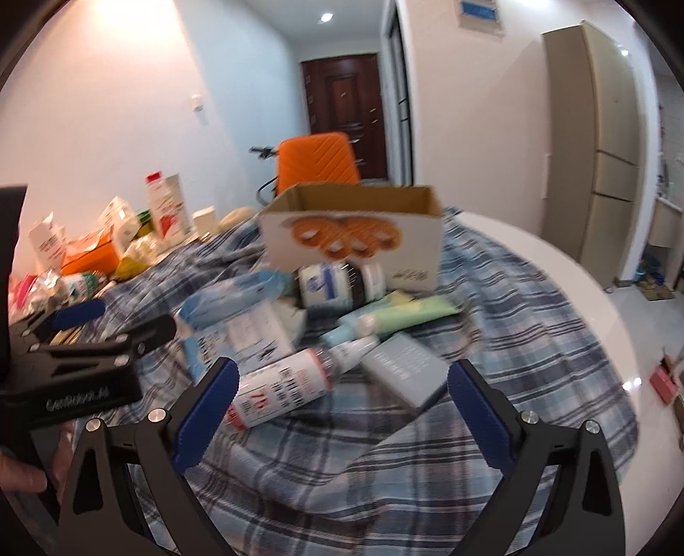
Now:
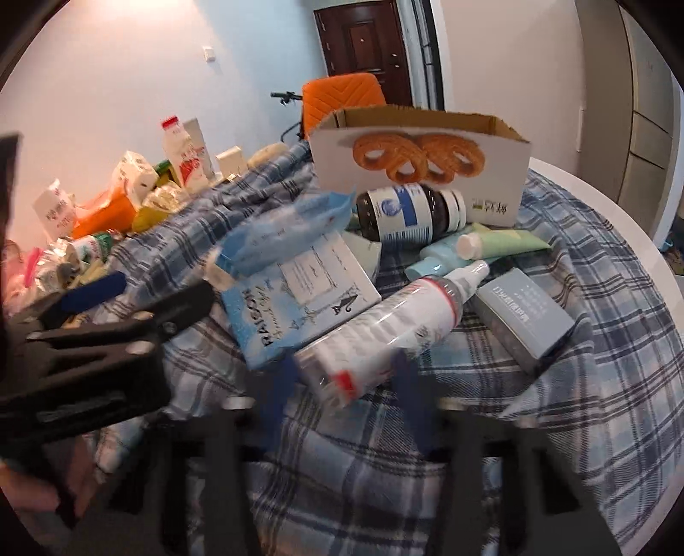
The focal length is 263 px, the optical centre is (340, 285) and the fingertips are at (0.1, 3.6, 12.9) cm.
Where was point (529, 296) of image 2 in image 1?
[412, 358]
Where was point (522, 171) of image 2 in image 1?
[437, 243]
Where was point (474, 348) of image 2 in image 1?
[370, 395]
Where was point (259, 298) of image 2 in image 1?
[209, 344]
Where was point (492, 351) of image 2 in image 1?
[385, 398]
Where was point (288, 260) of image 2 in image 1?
[232, 319]
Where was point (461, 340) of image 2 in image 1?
[361, 389]
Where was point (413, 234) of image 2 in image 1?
[333, 305]
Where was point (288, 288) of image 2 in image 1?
[230, 339]
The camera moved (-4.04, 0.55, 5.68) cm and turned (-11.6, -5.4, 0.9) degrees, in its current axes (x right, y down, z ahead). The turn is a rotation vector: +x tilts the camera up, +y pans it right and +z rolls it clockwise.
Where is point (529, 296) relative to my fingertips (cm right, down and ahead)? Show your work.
Same point in image 1: (412, 358)
Lens distortion: too large to triangulate
Estimated depth ≈ 14.2 cm
Right of the camera ≈ 12.5 cm
Down from the camera ≈ 0.7 cm
Offset = (right, down, depth) − fingertips = (12.5, 0.7, 14.2) − (0.1, 3.6, 12.9) = (12.4, -2.9, 1.3) cm
Is that point where the fingertips would close? no
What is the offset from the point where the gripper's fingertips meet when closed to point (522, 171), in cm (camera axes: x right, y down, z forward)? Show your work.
Same point in image 1: (437, 243)
Lens distortion: too large to triangulate
Estimated depth ≈ 18.1 cm
Right of the camera ≈ 16.6 cm
Down from the camera ≈ -10.4 cm
Offset = (right, down, depth) − fingertips = (16.6, -10.4, 18.1) − (0.1, 3.6, 12.9) = (16.5, -14.0, 5.2) cm
Is that point where the fingertips would close? no
